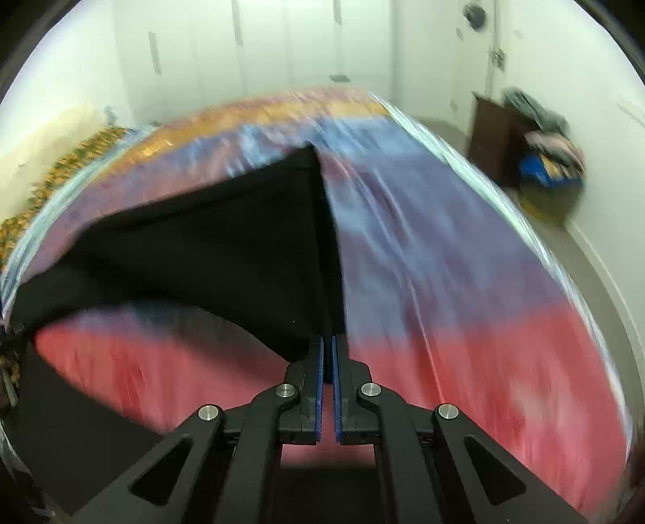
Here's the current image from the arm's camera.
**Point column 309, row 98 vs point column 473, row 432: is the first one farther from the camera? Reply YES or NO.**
YES

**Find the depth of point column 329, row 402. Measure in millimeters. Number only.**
140

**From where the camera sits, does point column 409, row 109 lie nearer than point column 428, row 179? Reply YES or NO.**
NO

